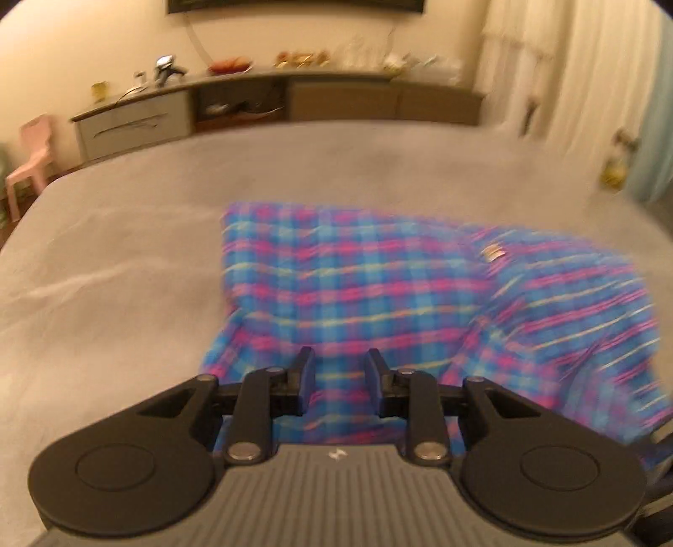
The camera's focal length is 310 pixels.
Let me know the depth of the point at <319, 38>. 131 cm
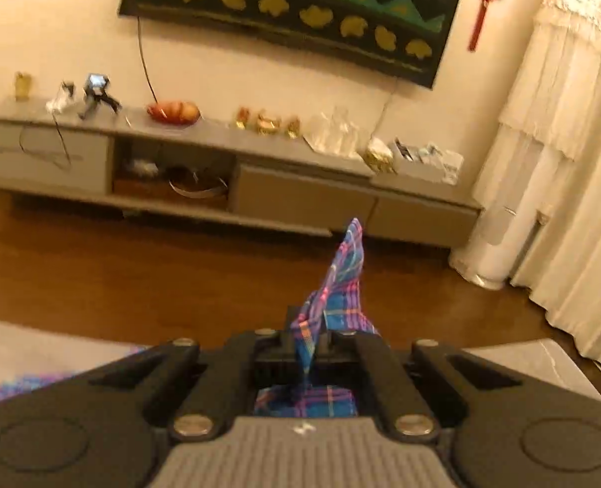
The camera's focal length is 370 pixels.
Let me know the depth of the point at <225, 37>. 134 cm
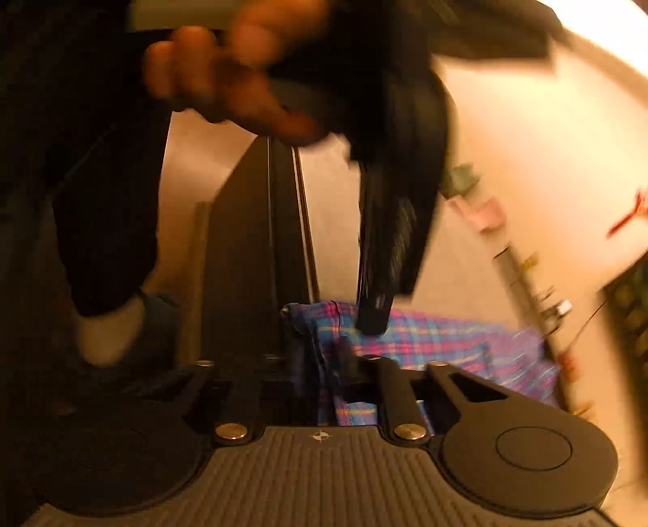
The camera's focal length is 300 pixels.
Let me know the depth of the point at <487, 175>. 226 cm
